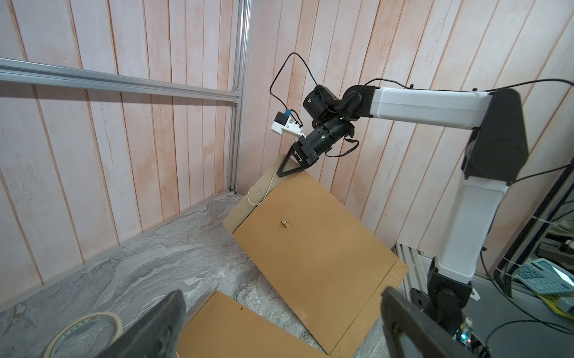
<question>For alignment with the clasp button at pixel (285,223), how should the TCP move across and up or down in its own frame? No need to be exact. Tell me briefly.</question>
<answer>It's 1 cm to the right and 21 cm down.</answer>
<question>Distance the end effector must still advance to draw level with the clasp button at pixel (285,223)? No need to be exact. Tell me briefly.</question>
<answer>32 cm along the approach axis.</answer>
